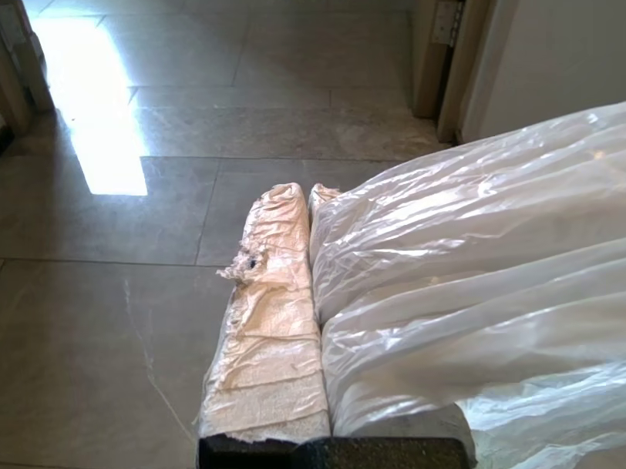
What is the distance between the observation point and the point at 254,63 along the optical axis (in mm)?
1647

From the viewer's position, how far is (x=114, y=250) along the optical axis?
101.1 cm

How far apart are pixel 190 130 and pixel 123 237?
0.425 metres

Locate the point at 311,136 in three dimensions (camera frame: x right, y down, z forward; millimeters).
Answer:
(-8, -260, 1328)

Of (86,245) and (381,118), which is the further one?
(381,118)

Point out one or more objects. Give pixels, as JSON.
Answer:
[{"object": "trash bag", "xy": [523, 259]}]

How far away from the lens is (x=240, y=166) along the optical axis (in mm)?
1225

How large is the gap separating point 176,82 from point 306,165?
60.2cm

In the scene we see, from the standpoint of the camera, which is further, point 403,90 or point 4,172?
point 403,90

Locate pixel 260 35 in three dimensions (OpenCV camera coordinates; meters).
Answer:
(-0.196, -0.730, 1.812)

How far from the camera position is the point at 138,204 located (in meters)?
1.114

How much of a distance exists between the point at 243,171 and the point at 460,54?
0.568m

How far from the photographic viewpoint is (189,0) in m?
2.084

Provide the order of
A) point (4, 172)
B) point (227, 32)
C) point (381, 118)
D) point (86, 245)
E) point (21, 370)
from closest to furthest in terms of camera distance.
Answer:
point (21, 370)
point (86, 245)
point (4, 172)
point (381, 118)
point (227, 32)

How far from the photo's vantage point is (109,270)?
96.8 cm

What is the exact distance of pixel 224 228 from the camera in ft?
3.498

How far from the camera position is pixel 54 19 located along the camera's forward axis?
1.943 m

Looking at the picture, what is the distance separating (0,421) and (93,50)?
1.403m
